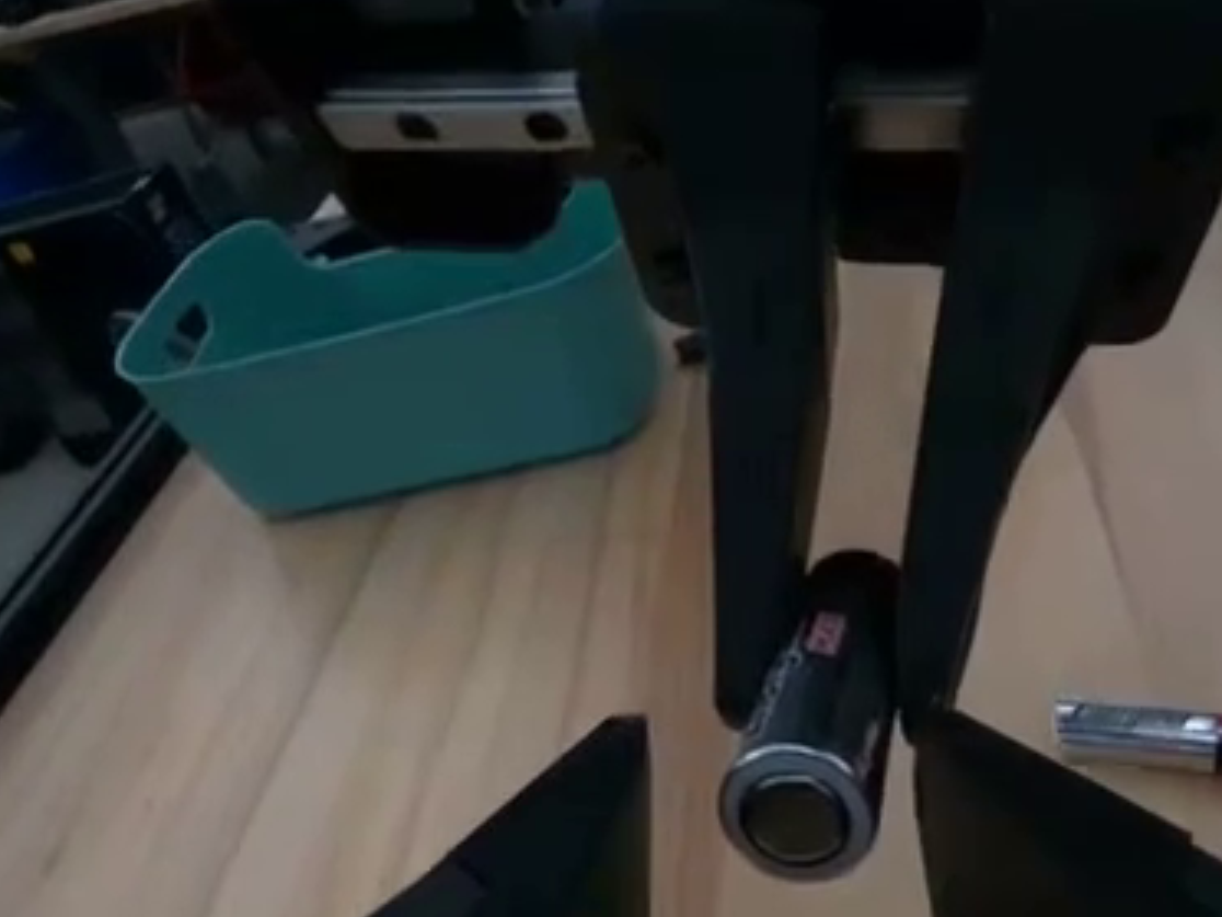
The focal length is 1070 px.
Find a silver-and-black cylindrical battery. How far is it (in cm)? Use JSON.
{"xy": [803, 793], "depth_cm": 9.0}
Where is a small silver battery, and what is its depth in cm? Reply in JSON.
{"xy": [1115, 734], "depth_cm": 25.9}
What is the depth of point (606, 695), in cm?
31.7
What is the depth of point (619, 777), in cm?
8.8
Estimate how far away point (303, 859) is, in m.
0.30
